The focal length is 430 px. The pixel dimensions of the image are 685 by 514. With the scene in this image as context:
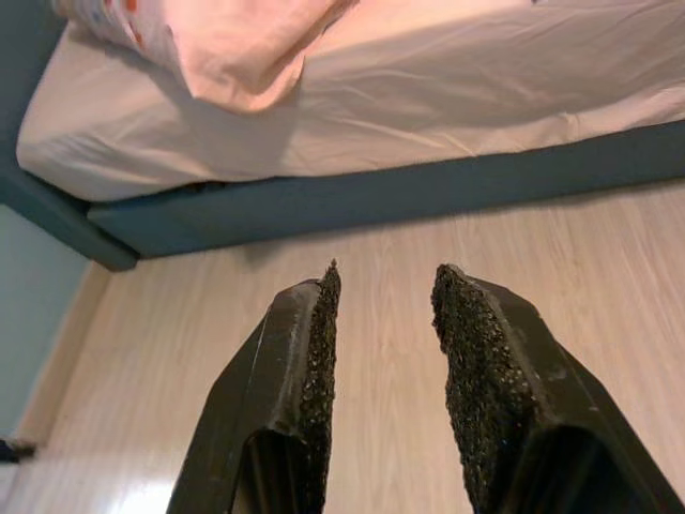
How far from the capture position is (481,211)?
86.9 centimetres

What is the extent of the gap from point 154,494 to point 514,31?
921 mm

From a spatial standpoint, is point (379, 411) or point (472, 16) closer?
point (472, 16)

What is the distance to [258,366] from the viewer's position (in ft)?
0.222

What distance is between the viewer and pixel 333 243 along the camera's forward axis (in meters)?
0.934

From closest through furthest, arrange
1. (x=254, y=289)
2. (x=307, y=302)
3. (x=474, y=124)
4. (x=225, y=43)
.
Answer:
(x=307, y=302), (x=225, y=43), (x=474, y=124), (x=254, y=289)

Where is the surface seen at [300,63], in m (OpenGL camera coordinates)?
(-0.056, 0.261, -0.604)

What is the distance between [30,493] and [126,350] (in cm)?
30.0

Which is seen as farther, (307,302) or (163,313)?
(163,313)

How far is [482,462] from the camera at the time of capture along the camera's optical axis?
73 millimetres

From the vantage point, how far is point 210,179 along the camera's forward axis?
0.784 meters

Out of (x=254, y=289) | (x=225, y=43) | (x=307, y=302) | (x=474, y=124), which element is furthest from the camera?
(x=254, y=289)

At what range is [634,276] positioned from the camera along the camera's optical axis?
716 millimetres

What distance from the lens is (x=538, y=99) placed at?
0.618 meters

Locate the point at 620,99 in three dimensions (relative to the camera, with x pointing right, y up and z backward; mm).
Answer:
(398, 215, -612)

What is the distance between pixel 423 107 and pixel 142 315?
76.0 cm

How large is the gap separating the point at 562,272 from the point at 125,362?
0.891 metres

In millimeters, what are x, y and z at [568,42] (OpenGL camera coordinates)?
(291, 266, -549)

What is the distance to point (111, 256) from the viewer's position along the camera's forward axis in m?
1.021

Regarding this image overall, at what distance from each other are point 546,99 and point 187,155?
1.881ft

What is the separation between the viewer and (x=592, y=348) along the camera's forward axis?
0.675 m

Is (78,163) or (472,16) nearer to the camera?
(472,16)

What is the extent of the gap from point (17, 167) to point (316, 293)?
974 millimetres
